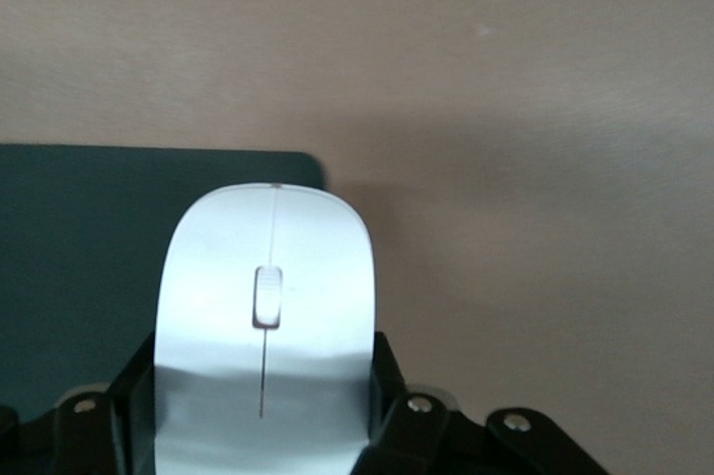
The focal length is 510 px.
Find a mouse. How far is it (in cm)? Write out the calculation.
Pixel: (265, 303)
Opposite edges: (155, 337), (373, 337)
Size in pixels = 373 − 155 = 218 px
True size ≈ 5.4 cm
Depth = focal length × true size ÷ size in pixels = 510 × 5.4 ÷ 218 = 12.6 cm
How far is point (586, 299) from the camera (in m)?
0.198
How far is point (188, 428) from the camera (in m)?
0.125
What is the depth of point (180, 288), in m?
0.125
